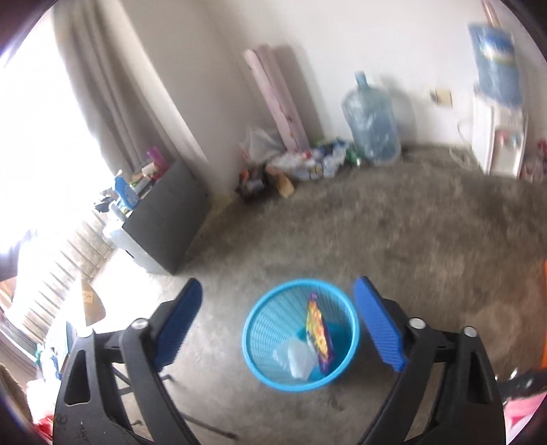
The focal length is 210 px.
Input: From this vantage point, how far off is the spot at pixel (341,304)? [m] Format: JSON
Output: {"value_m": 0.416}
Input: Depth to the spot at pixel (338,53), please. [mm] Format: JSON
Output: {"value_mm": 841}
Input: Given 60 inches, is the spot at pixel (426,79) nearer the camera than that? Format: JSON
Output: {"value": true}
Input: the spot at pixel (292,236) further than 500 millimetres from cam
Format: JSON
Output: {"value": true}
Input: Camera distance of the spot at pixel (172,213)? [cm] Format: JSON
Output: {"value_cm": 104.0}
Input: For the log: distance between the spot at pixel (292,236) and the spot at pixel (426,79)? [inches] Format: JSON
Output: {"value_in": 43.5}
